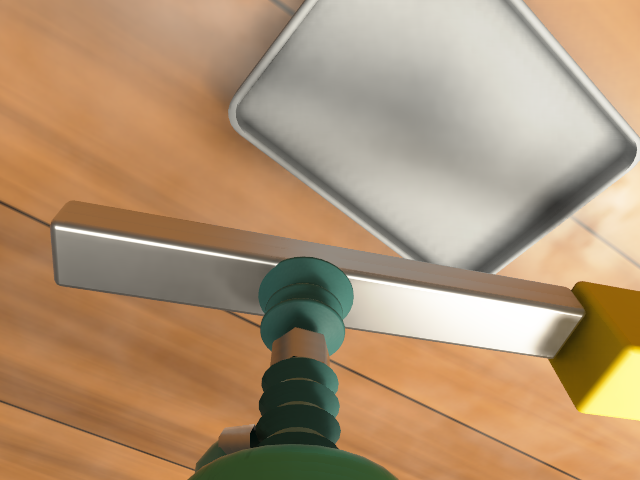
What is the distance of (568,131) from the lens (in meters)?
0.199

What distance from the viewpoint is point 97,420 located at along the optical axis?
11.92 inches

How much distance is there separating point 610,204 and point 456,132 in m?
0.085

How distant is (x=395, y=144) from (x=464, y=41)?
46 millimetres

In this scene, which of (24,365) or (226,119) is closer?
(226,119)

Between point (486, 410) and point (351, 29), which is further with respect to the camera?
point (486, 410)

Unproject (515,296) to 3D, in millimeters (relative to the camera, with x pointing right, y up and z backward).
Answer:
(53, -15, -130)

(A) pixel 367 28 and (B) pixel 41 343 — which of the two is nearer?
(A) pixel 367 28

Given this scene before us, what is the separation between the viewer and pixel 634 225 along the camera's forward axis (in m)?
0.227

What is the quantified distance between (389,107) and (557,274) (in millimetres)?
126

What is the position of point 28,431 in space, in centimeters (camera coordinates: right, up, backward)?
(-18.6, -12.2, -30.8)

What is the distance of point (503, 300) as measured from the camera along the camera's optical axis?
12.8cm

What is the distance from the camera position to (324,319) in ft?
0.359

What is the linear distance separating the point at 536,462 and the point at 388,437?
0.107 m

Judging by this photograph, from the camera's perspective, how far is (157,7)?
0.175 meters

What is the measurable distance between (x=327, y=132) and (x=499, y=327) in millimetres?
105

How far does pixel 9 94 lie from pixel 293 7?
118 mm

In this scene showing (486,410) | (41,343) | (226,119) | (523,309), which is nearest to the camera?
(523,309)

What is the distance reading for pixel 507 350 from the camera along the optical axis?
139 millimetres

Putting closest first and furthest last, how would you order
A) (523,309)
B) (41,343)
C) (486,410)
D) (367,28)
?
(523,309), (367,28), (41,343), (486,410)

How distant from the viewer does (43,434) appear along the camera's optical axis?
310 mm

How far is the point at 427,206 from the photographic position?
0.713 feet

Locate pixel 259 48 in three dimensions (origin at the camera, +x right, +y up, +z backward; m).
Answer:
(-0.023, 0.073, -0.183)
